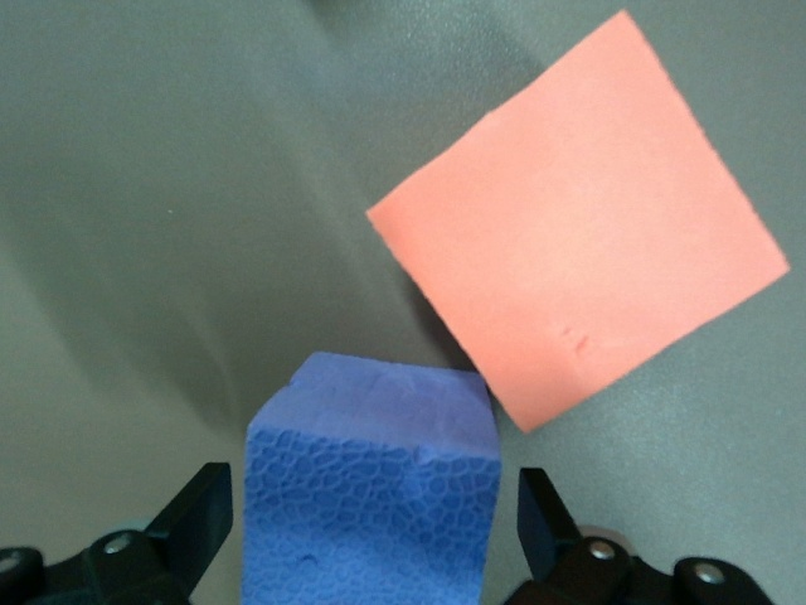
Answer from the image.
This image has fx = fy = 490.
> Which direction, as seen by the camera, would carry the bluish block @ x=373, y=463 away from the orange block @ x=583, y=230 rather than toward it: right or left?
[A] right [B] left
[B]
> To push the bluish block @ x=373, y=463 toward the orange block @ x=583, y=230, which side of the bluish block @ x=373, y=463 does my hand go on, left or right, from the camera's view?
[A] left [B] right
[A]
